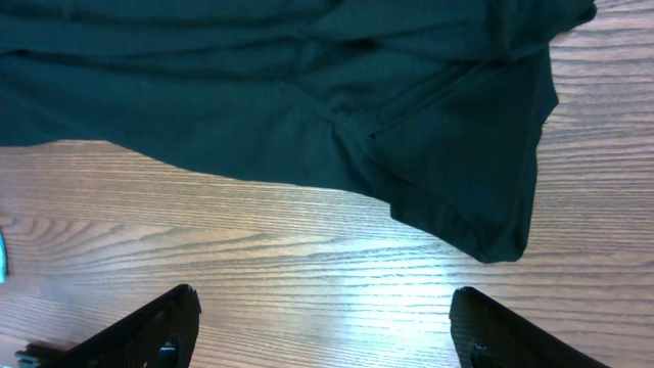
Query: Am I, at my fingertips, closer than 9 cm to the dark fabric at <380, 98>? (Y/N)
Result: N
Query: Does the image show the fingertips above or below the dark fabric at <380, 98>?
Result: below
